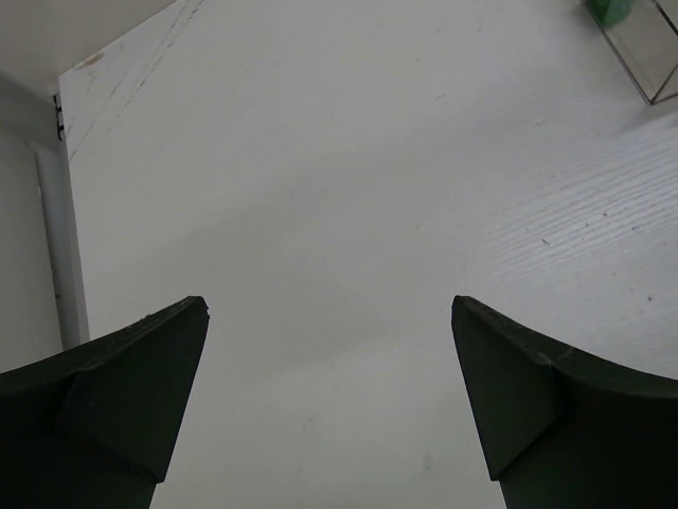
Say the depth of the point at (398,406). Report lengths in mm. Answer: 303 millimeters
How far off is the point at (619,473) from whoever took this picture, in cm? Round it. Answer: 6 centimeters
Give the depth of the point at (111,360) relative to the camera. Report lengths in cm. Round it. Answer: 9 centimeters
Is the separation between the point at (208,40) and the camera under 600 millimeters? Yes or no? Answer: yes
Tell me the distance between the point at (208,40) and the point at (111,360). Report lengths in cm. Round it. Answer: 44 centimeters
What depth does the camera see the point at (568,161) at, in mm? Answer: 304 millimeters
